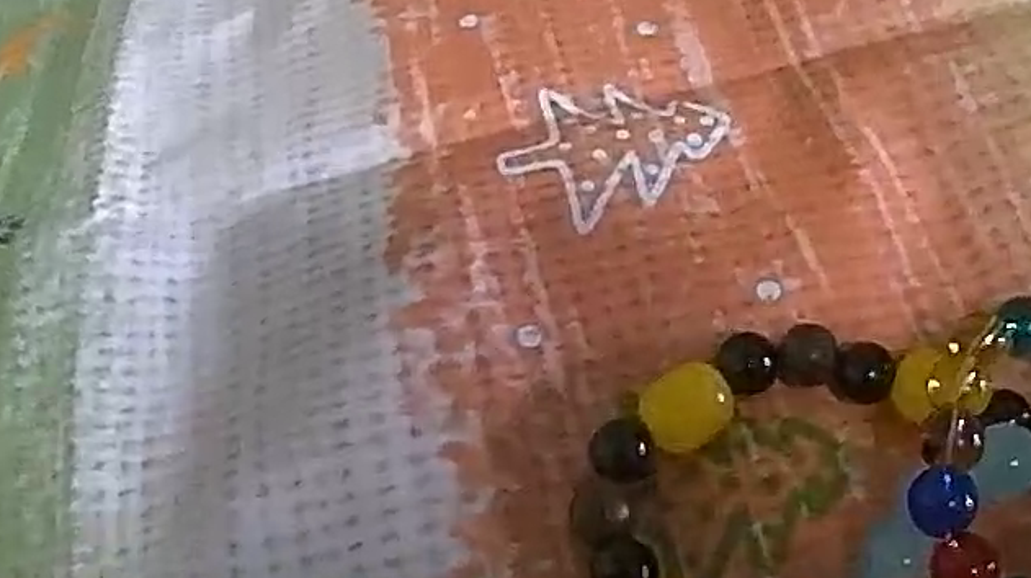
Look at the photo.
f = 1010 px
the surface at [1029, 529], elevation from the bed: 0.0 cm.
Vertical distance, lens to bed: 14.0 cm.
